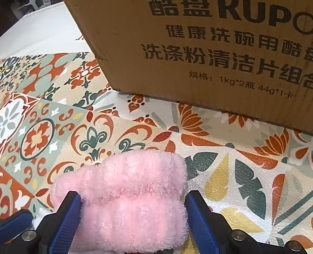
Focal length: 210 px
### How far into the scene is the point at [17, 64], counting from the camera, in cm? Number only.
33.8

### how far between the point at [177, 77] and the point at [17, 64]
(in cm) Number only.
36.3

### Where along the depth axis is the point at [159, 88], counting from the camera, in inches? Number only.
6.6

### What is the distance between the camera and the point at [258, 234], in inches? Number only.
4.1

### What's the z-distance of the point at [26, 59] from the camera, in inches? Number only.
13.1

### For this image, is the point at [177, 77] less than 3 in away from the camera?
Nope.

